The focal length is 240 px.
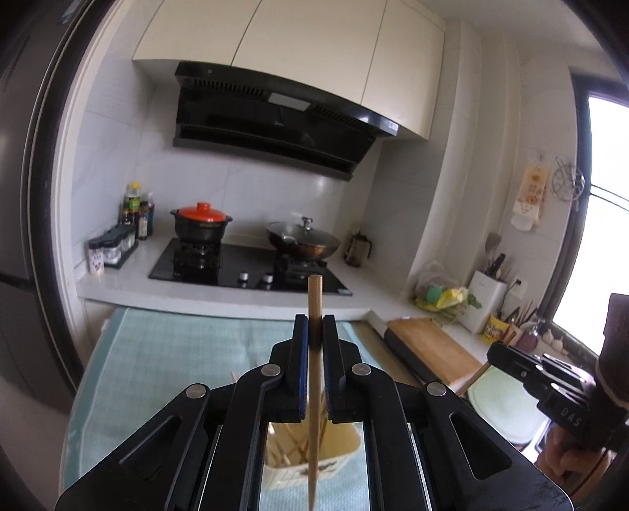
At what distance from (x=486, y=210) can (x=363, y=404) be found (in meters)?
1.108

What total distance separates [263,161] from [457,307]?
3.692 ft

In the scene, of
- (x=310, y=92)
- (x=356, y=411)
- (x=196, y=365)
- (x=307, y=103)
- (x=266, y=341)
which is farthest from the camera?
(x=307, y=103)

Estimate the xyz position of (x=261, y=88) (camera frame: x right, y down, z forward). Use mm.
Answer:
(-177, -600, 679)

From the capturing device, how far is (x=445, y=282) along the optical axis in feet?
3.064

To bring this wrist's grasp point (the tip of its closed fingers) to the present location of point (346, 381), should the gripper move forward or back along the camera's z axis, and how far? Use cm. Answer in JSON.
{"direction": "back", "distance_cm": 5.3}

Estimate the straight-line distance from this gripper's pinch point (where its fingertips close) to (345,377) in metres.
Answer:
0.054

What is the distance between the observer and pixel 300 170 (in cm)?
119.4

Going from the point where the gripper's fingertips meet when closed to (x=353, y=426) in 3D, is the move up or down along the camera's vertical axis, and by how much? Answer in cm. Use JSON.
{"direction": "down", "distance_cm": 23.0}

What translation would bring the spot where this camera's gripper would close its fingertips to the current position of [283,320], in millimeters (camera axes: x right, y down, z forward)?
(-94, 158, 638)

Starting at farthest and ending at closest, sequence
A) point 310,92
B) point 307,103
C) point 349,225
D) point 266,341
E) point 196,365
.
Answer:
1. point 349,225
2. point 307,103
3. point 310,92
4. point 266,341
5. point 196,365

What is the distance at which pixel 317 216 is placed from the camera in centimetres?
131.9

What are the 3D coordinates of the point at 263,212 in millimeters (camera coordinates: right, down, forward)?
(-253, -247, 1215)

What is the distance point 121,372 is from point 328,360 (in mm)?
564

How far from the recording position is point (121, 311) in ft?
1.784

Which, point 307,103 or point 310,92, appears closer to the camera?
point 310,92

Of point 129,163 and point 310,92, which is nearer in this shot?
point 310,92

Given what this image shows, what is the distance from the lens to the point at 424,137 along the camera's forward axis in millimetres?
925

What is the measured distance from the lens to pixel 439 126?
0.873 meters

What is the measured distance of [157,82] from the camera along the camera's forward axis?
70.3cm

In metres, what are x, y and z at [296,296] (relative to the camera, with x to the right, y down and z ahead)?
(-0.057, 0.125, 0.846)

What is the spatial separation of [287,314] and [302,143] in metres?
0.741

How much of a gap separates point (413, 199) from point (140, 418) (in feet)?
4.027

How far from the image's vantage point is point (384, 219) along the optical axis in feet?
4.006

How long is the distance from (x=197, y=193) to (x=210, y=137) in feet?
0.950

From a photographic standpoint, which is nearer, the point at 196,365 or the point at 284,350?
the point at 284,350

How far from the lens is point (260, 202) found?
1.192 meters
